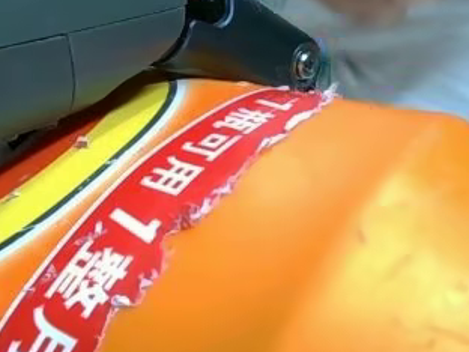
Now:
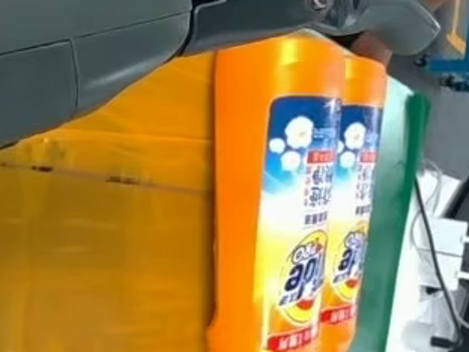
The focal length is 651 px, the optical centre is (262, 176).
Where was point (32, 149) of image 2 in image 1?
out of view
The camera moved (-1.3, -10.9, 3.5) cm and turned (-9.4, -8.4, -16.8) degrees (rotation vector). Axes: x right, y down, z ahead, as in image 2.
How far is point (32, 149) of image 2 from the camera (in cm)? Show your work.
Match in image 1: out of view, so can't triangulate
Depth ~ 30.0 cm
